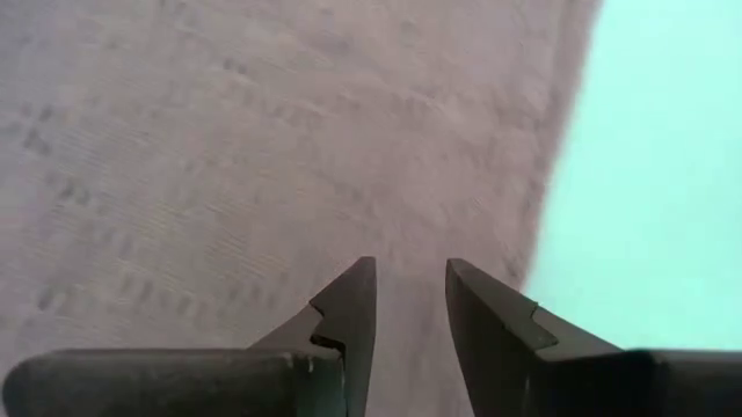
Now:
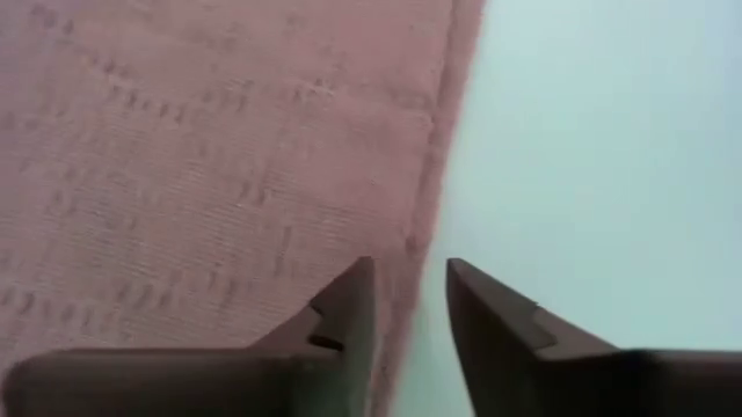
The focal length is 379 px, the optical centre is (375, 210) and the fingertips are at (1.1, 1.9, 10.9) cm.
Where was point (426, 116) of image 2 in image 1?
[532, 137]
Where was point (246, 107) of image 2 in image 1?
[359, 114]
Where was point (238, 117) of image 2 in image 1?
[350, 124]
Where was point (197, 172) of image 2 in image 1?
[310, 176]
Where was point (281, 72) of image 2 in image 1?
[393, 81]
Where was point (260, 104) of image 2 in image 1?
[372, 113]
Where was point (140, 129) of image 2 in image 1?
[257, 127]
